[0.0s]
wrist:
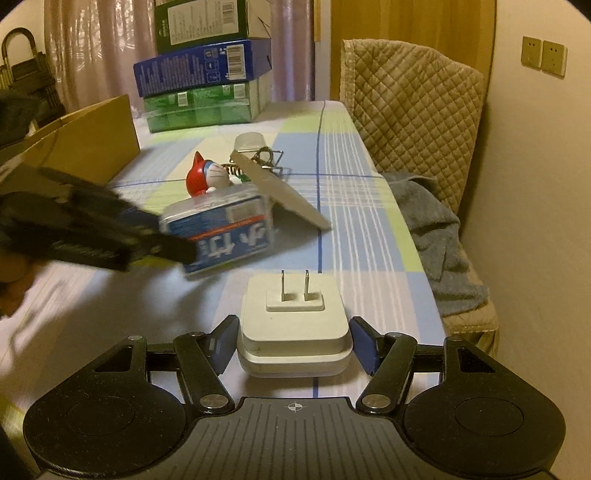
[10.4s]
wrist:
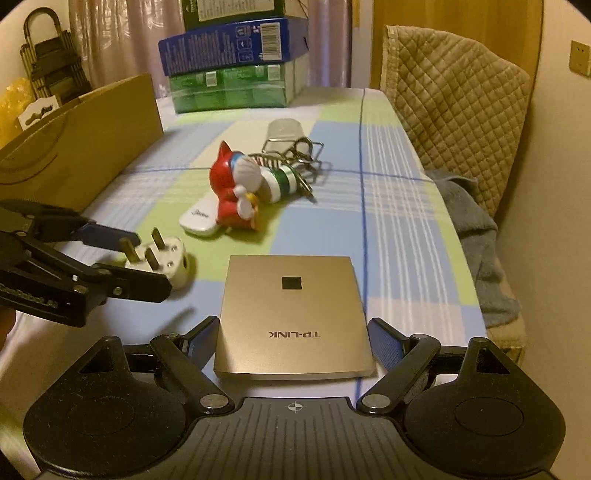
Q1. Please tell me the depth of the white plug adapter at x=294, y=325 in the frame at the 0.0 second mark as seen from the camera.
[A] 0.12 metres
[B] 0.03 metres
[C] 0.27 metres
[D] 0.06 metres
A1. [A] 0.12 metres

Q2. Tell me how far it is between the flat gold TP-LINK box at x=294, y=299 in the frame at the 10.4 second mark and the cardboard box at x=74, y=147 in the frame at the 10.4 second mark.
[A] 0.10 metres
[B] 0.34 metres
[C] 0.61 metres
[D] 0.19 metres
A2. [B] 0.34 metres

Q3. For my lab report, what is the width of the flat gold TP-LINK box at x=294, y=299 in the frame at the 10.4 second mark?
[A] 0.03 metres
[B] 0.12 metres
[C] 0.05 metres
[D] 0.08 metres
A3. [D] 0.08 metres

